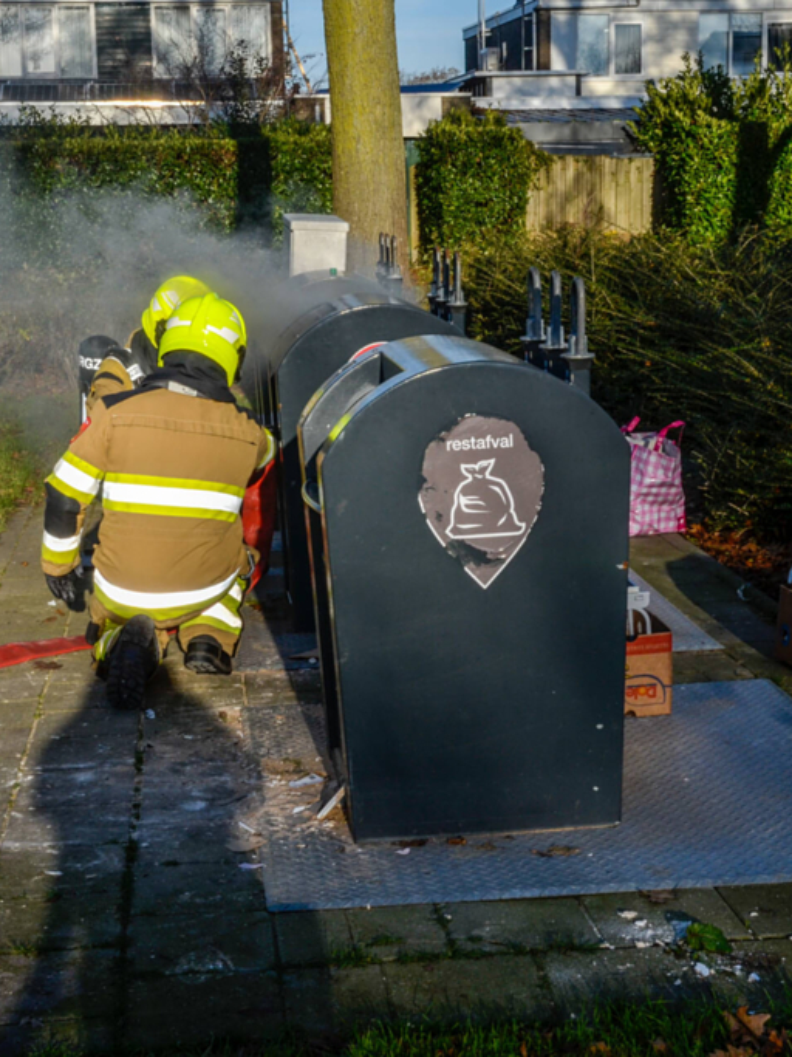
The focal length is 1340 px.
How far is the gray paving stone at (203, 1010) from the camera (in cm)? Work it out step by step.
Endpoints: (126, 1016), (281, 1003)
True span ≈ 35.3 cm
Span in pixels = √((281 - 126)² + (1016 - 1003)²) = 156 px
Distance = focal length × true span / span in pixels = 1340 × 35.3 / 156 = 303.2 cm
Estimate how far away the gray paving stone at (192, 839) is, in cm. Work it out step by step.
Endpoints: (138, 844), (265, 840)
True span ≈ 36.3 cm
Span in pixels = √((265 - 138)² + (844 - 840)²) = 127 px
Distance = focal length × true span / span in pixels = 1340 × 36.3 / 127 = 383.0 cm
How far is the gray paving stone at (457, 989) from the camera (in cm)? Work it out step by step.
Endpoints: (387, 990), (541, 982)
True span ≈ 35.6 cm
Span in pixels = √((541 - 387)² + (990 - 982)²) = 154 px
Distance = focal length × true span / span in pixels = 1340 × 35.6 / 154 = 309.8 cm
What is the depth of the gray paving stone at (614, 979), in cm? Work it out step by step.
Endpoints: (546, 978), (685, 968)
True span ≈ 32.5 cm
Span in pixels = √((685 - 546)² + (978 - 968)²) = 139 px
Distance = focal length × true span / span in pixels = 1340 × 32.5 / 139 = 313.3 cm
